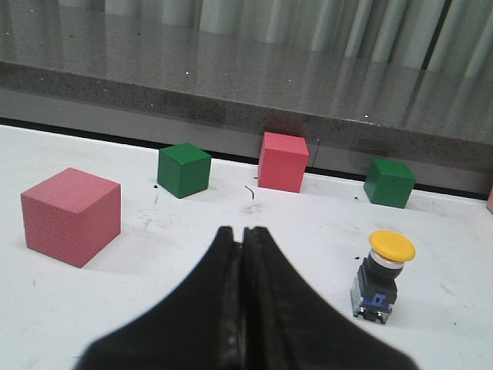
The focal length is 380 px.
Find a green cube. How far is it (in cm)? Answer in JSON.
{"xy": [183, 167], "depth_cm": 44.7}
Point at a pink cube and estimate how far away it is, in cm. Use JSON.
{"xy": [72, 210], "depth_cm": 31.7}
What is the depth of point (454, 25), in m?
1.070
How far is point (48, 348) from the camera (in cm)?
26.8
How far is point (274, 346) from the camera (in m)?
0.066
